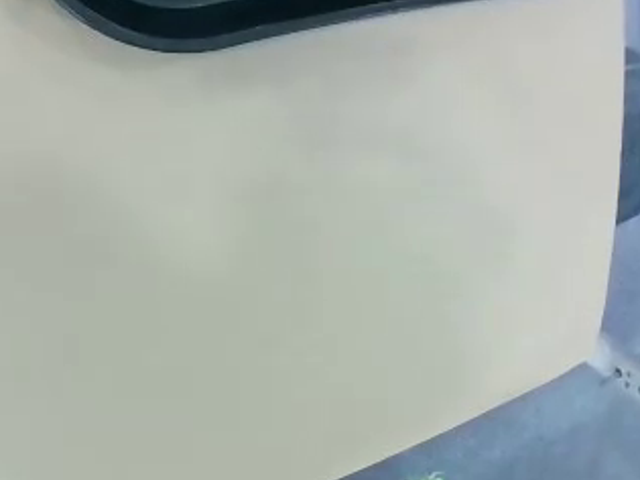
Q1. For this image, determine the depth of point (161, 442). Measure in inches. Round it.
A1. It's about 12 in away.

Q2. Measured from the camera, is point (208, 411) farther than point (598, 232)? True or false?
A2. False

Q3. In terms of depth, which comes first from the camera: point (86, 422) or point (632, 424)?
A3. That would be point (86, 422).

